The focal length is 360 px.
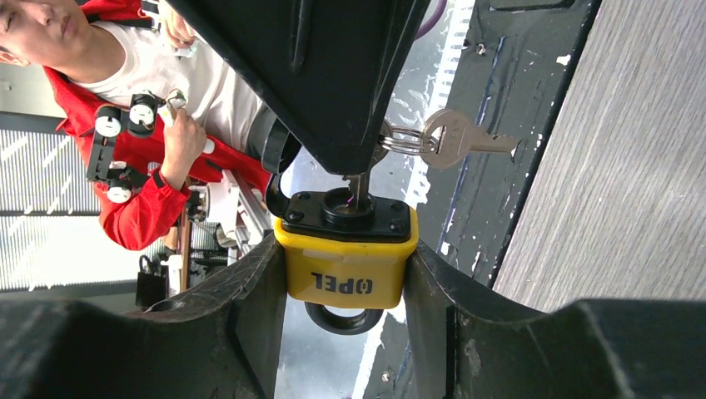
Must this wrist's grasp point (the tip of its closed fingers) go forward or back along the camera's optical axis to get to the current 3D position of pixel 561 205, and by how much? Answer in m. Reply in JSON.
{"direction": "forward", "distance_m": 0.094}

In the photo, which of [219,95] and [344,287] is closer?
[344,287]

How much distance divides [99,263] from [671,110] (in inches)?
145.21

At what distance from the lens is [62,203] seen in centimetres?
275.0

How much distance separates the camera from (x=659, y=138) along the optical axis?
0.646 ft

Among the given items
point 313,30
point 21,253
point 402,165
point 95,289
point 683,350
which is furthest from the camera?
point 95,289

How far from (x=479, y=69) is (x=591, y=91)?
0.096 meters

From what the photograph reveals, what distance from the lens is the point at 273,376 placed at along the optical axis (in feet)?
0.362

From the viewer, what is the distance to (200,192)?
972 mm

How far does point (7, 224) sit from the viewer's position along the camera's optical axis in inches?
103.18

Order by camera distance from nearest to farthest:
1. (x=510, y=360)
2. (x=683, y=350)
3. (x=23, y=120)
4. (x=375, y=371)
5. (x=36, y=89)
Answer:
1. (x=683, y=350)
2. (x=510, y=360)
3. (x=375, y=371)
4. (x=23, y=120)
5. (x=36, y=89)

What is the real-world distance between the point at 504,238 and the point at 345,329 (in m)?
0.180

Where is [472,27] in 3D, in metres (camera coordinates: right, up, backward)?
(0.102, 0.151, -0.310)

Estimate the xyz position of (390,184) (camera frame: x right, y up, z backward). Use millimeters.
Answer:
(40, 19, -409)

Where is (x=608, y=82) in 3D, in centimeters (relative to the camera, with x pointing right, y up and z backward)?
(15.6, 7.3, -21.9)

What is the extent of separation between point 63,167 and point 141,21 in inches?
96.31

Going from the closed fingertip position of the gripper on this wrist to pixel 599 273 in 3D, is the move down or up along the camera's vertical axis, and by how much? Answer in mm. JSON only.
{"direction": "down", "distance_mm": 29}

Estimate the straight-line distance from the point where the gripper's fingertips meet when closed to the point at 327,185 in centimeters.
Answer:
40.4

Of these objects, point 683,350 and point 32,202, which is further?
point 32,202

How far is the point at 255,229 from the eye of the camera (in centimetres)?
81.1

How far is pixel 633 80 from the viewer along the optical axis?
0.208 metres

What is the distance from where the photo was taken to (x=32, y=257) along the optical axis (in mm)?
2767

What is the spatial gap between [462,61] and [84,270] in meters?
3.591

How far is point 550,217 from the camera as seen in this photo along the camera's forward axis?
0.820ft

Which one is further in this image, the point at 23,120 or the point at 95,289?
the point at 95,289

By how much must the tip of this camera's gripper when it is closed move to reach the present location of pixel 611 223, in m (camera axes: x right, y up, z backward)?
(0.159, 0.003, -0.067)

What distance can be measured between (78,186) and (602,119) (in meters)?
3.476
